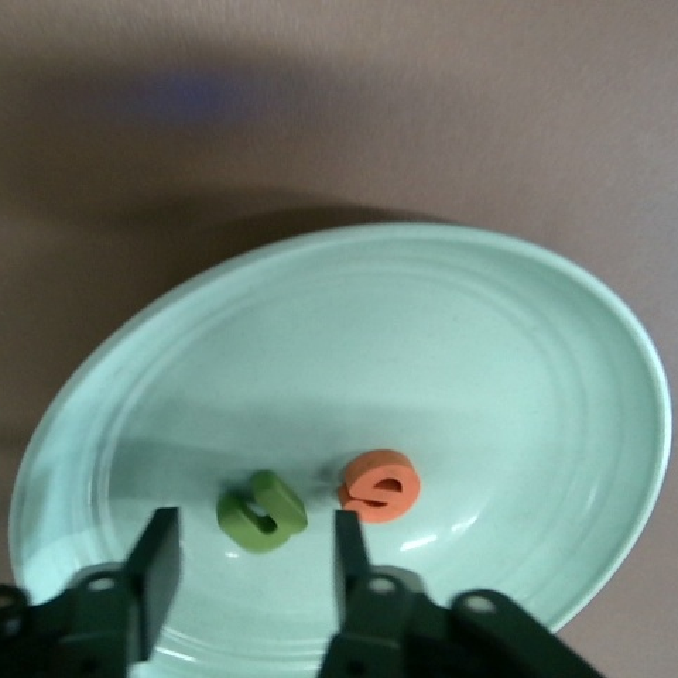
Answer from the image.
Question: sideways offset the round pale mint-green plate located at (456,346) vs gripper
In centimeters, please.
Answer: Should be 6.0 centimeters right.

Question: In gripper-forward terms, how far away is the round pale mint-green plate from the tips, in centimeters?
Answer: The round pale mint-green plate is 0.8 centimeters ahead.

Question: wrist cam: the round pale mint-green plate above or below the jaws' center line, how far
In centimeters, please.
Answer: 5.7 centimeters up.

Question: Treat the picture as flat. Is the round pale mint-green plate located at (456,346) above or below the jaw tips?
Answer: The round pale mint-green plate located at (456,346) appears above the jaw tips in the picture.

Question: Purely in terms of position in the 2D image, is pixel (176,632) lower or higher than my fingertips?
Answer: In the 2D image, pixel (176,632) appears lower than the fingertips.

